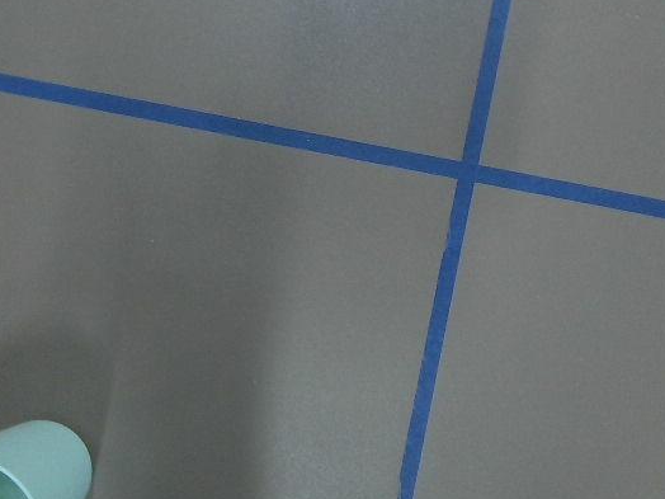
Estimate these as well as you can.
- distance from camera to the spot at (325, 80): 330 mm.
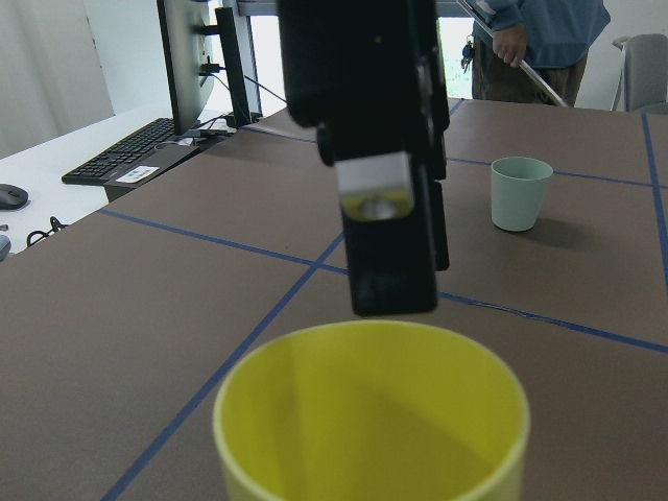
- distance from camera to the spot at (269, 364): 121 mm.
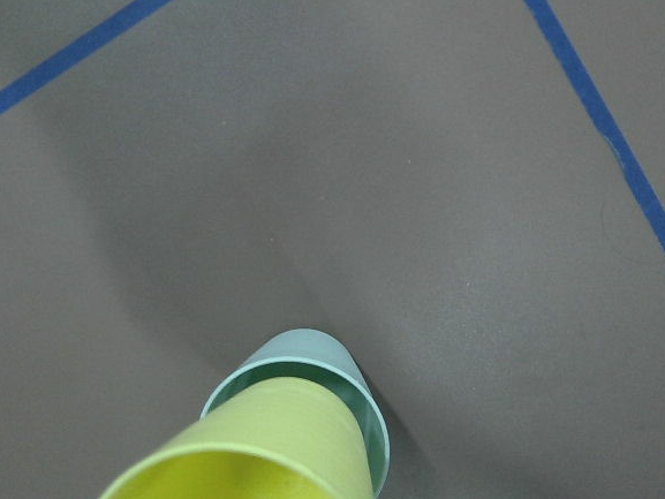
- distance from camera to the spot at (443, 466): 300 mm.
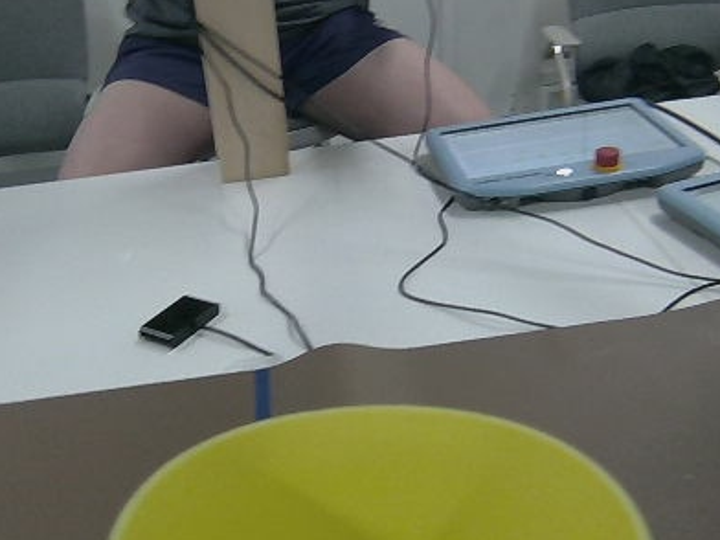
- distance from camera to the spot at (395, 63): 1290 mm.
